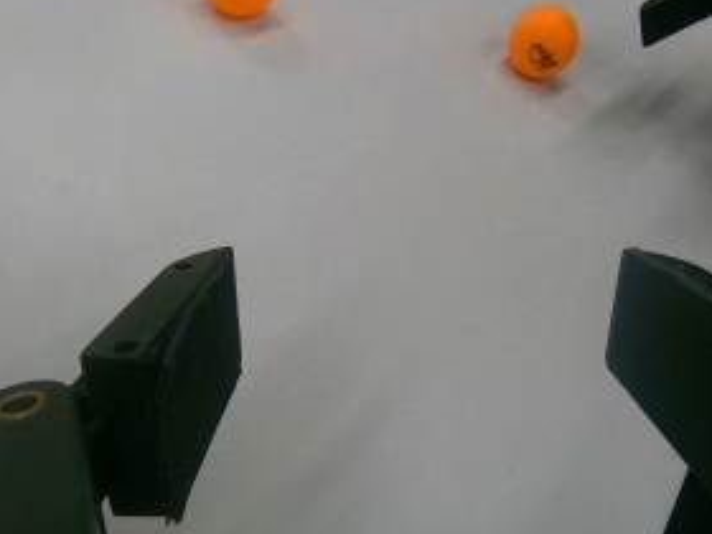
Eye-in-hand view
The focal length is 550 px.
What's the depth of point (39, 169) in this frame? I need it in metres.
0.212 m
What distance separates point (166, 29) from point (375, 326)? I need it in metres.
0.191 m
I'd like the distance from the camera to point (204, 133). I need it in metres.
0.244 m
